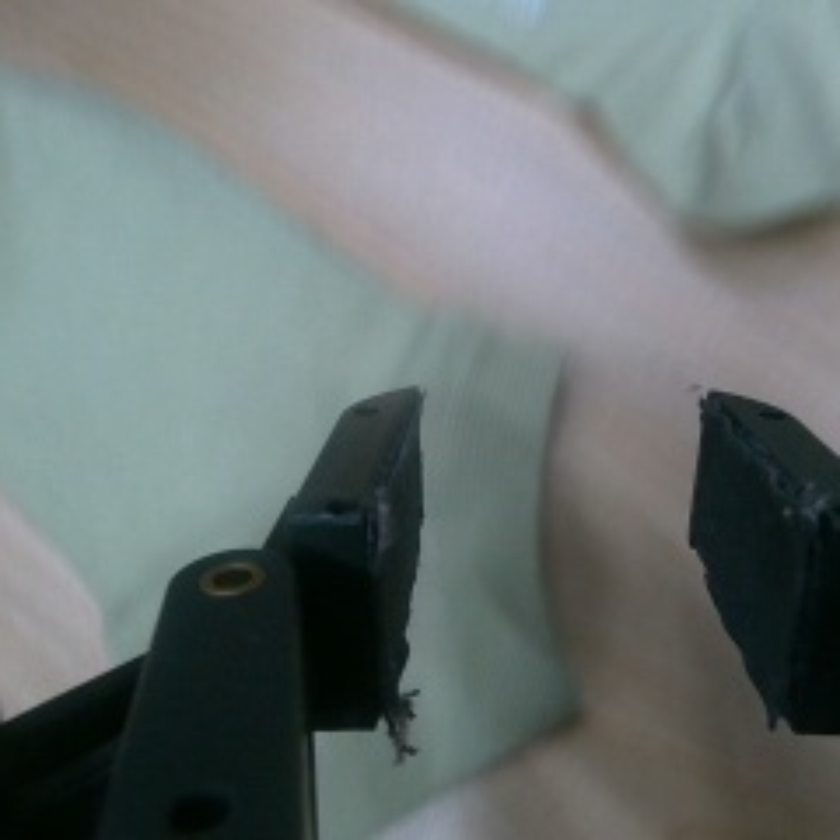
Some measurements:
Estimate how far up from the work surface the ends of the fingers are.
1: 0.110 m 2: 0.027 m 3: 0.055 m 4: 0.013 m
2: 0.027 m
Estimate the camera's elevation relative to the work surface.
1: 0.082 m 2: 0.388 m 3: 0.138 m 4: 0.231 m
3: 0.138 m
